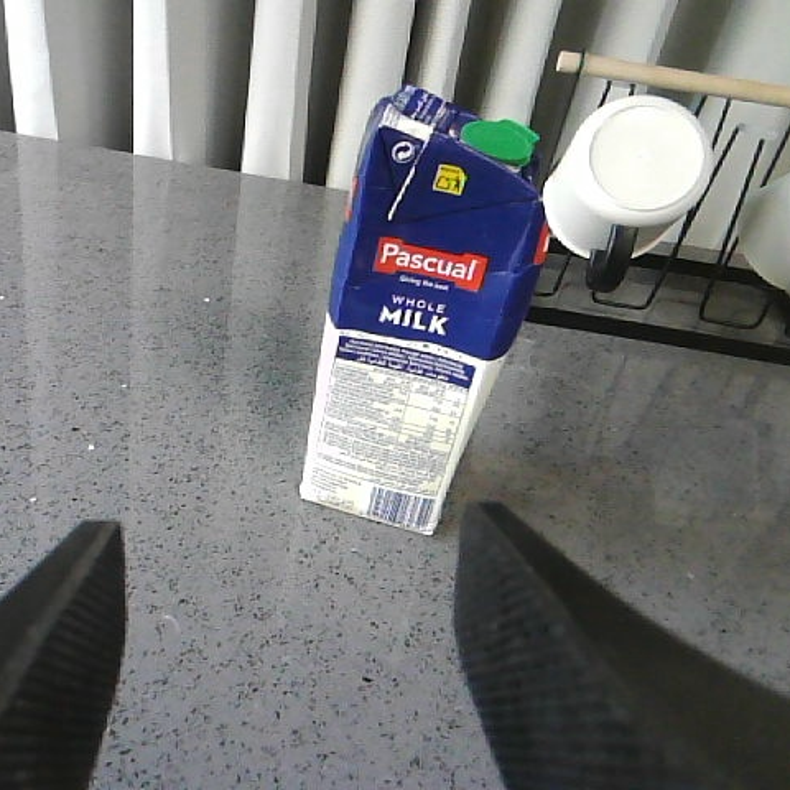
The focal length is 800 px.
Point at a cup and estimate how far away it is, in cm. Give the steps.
Pixel: (632, 168)
Edge pixels: (562, 243), (687, 112)
Size in pixels = sqrt((687 - 562)^2 + (243 - 112)^2) = 181 px
Physical size ≈ 11.8 cm
Distance from the camera = focal length * physical size / size in pixels = 800 * 11.8 / 181 = 52.2 cm
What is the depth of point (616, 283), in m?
0.550
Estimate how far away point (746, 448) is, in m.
0.516
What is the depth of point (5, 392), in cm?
46.7
